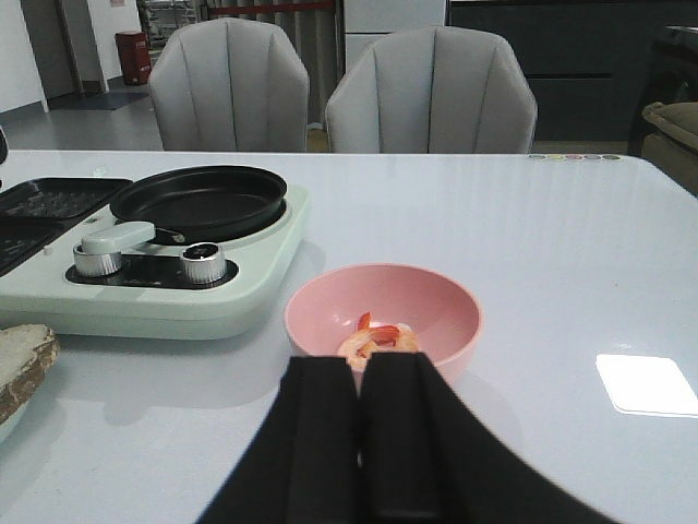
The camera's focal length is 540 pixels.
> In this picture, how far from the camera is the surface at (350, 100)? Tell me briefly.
49.3 inches or so.
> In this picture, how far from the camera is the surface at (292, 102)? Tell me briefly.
65.4 inches or so.
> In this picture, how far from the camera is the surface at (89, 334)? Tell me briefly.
15.9 inches or so.
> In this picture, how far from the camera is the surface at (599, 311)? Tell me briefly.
18.0 inches or so.
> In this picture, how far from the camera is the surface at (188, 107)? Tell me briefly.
66.3 inches or so.
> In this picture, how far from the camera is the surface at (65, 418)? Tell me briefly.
14.1 inches or so.
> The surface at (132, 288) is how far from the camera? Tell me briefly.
Depth: 15.4 inches.
